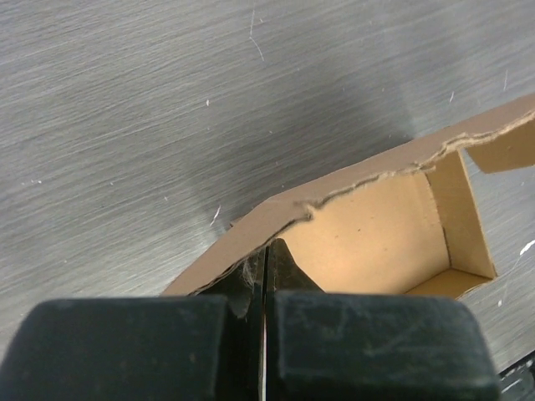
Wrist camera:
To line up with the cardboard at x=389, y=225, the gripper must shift right.
